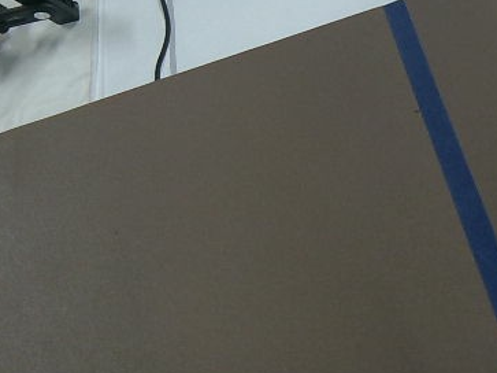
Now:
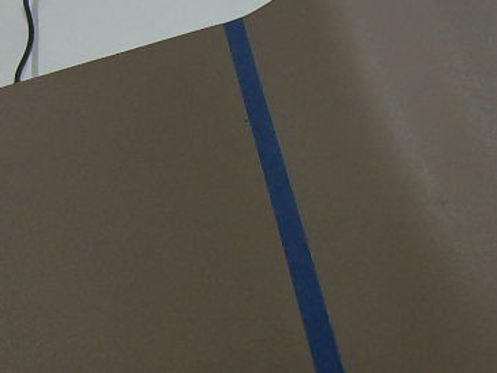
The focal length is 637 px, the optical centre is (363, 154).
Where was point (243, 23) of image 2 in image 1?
[404, 5]
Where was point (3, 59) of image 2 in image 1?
[142, 55]
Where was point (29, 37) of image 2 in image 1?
[166, 32]
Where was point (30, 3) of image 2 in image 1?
out of view
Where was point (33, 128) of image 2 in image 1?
[193, 122]
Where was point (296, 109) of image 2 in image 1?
[474, 97]
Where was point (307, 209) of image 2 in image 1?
[496, 209]
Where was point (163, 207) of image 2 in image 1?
[335, 206]
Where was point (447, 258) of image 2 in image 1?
out of view
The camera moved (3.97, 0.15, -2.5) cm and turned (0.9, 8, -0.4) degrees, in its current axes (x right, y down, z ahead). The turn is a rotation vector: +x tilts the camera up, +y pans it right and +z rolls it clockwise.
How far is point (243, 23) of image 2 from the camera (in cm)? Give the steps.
Same point in image 1: (404, 5)
Lens distortion: small
Corrected for the turn = (404, 5) rotated by (-0.9, -8, 0.4) degrees = (316, 15)
Shift in x = 316 - 243 = 73 px
Pixels from centre = 316 - 363 = -47 px
Depth = (focal length × move right - pixels from centre × move ahead) / shift = (637 × 3.97 - (-47) × (-2.5)) / 73 = (2528.89 - 117.5) / 73 = 2411.39 / 73 = 33.0 cm
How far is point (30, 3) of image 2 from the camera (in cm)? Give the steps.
Same point in image 1: out of view, so can't triangulate
Depth ≈ 49.9 cm
